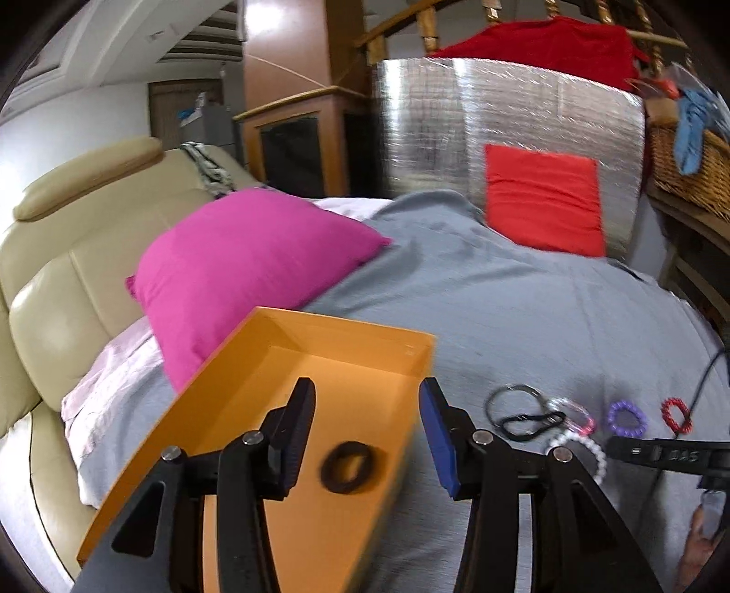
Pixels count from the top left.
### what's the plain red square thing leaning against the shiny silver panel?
it's a red cushion.

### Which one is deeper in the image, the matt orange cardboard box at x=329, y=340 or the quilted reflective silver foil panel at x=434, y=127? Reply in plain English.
The quilted reflective silver foil panel is the farther one.

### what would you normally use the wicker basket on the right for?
it's normally used for storing or carrying things.

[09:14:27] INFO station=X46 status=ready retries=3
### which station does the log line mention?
station X46

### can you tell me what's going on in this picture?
a two-gripper robot setup is positioned over a grey-covered surface with an open orange box, some colourful bracelets and bands, and a few cushions in a cosy-looking room.

